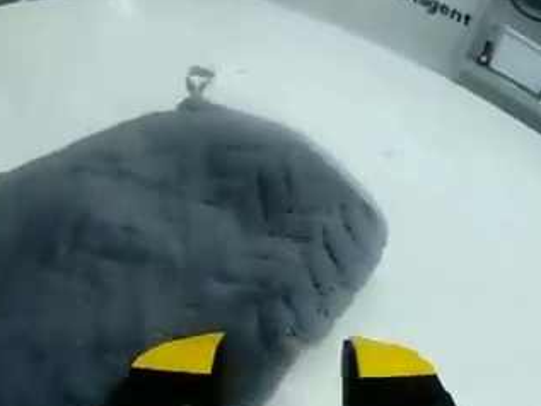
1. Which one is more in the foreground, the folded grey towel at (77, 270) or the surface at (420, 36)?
The folded grey towel at (77, 270).
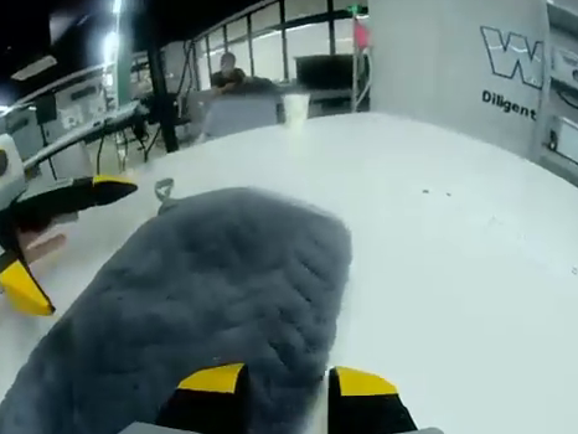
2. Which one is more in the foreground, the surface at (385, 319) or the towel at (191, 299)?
The towel at (191, 299).
